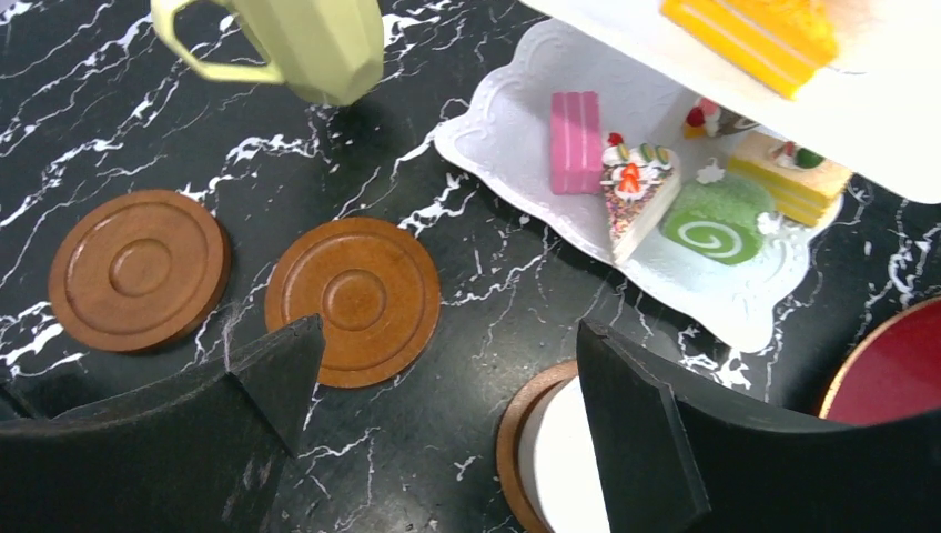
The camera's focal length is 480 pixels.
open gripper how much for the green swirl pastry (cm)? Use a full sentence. The green swirl pastry measures 5.2 cm across.
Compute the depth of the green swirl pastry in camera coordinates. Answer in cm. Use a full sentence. The depth of the green swirl pastry is 29.0 cm.
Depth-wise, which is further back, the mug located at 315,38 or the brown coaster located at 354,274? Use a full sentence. For the mug located at 315,38 versus the brown coaster located at 354,274, the deeper object is the brown coaster.
